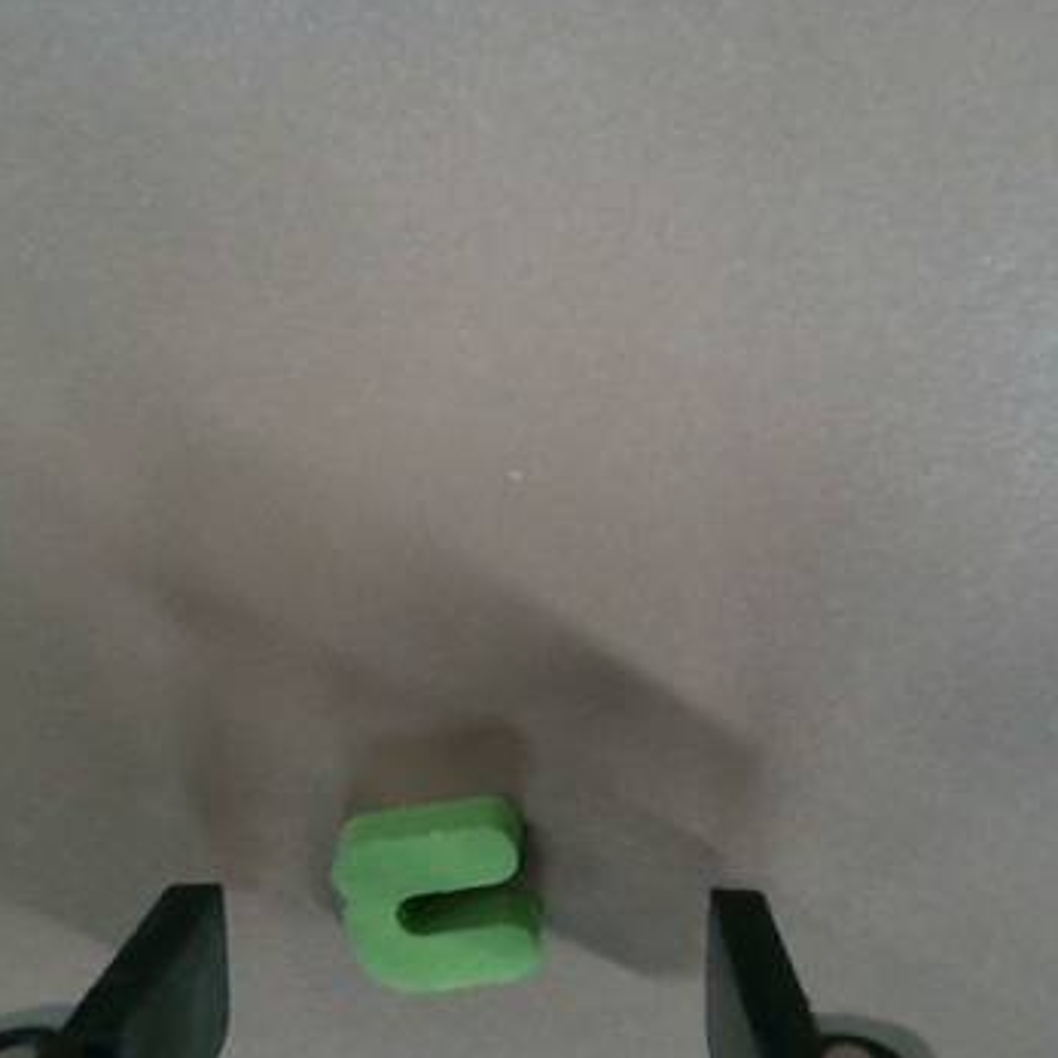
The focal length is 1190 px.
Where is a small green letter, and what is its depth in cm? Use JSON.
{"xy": [437, 922], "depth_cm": 15.7}
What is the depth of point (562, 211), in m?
0.132
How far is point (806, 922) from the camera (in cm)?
15.8
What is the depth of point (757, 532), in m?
0.142
